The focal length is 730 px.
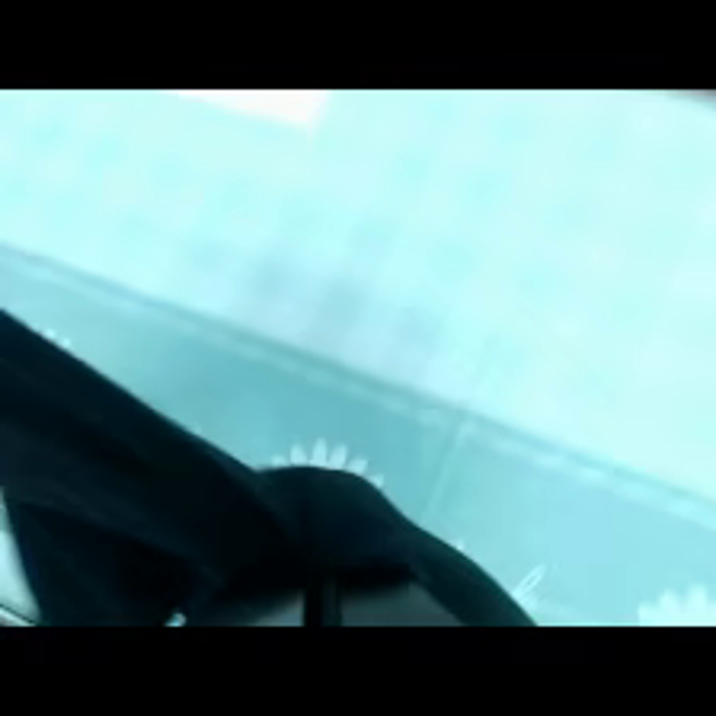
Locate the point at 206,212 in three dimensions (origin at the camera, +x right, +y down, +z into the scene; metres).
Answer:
(-0.086, -0.152, 0.602)

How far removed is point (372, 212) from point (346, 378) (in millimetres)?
137

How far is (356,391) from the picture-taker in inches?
22.11

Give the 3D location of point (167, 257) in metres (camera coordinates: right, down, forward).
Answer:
(-0.117, -0.115, 0.599)

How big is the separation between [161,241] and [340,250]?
0.15 m

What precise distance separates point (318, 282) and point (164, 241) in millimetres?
133

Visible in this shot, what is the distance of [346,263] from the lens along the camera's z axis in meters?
0.58

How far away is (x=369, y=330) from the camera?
1.867 feet

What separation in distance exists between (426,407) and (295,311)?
12.7 cm

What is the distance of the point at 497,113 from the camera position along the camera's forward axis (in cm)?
58.9

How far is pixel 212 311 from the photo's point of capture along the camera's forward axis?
586 millimetres

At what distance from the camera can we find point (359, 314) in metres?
0.57

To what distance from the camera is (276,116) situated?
24.16 inches

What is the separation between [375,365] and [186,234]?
0.624 feet

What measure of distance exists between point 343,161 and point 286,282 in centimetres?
11.2

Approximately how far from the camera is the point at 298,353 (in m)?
0.57

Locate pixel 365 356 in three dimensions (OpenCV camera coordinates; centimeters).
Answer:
(4.3, -3.2, 56.5)

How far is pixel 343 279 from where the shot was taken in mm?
579
